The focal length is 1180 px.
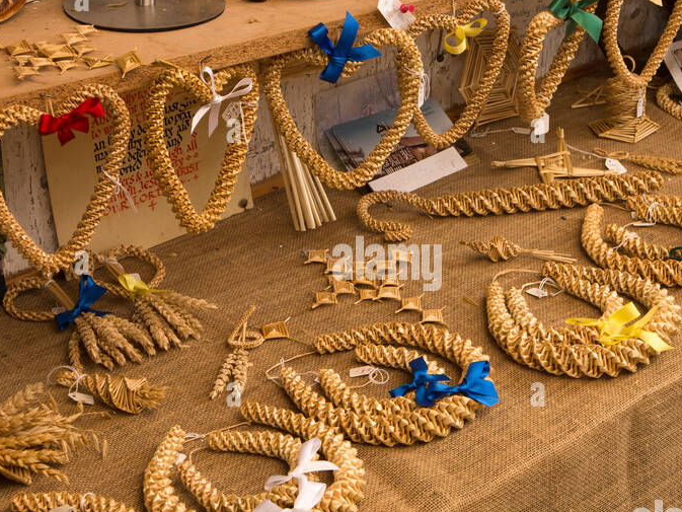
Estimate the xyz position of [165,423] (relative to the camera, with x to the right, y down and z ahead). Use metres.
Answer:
(-0.21, 0.20, 1.39)

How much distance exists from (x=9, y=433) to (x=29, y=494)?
80 millimetres

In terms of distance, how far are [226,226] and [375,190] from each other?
9.8 inches

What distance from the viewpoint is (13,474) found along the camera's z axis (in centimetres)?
128

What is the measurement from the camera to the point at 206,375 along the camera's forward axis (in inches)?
58.0

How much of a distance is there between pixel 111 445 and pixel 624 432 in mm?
606

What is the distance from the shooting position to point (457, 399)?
1367 millimetres

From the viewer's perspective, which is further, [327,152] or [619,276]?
[327,152]

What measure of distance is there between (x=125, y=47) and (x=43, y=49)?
0.10 metres

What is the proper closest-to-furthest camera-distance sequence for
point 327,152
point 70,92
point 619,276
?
point 70,92 → point 619,276 → point 327,152

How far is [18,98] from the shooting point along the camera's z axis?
1.27m

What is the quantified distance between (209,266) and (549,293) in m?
0.49

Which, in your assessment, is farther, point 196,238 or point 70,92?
point 196,238

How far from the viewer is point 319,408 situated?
1.38 m

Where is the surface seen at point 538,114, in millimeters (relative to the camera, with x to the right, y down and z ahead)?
(309, -221, 1845)

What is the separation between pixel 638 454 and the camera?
144 cm

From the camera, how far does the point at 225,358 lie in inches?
59.3

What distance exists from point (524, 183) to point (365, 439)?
2.42 feet

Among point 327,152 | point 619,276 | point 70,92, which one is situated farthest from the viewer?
point 327,152

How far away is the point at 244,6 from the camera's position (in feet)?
5.05

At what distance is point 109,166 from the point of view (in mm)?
1407

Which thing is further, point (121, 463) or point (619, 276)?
point (619, 276)

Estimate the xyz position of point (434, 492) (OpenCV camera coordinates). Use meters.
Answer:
(0.10, 0.26, 1.26)
